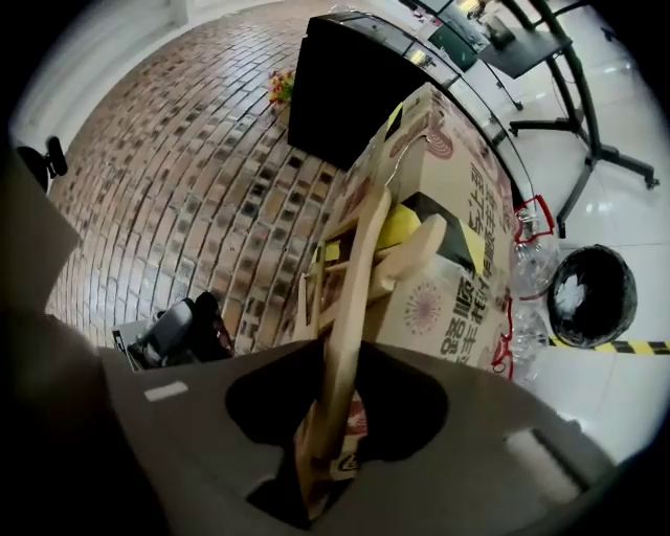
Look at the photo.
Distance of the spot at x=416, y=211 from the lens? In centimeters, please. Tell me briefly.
Its depth is about 12.0 cm.
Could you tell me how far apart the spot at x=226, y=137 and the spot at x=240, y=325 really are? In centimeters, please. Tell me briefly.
Approximately 63.6 cm.
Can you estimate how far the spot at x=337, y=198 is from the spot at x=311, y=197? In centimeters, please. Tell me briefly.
It's about 8.8 cm.
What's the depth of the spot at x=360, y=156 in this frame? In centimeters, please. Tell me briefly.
About 39.3 cm.
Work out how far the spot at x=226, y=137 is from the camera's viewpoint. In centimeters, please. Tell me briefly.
About 40.0 cm.
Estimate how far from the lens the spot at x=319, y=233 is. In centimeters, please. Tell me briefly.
About 51.3 cm from the camera.
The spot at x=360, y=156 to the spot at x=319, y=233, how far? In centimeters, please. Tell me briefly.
I'd say 26.5 cm.
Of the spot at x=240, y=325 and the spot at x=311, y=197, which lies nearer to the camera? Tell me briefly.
I'd say the spot at x=240, y=325.
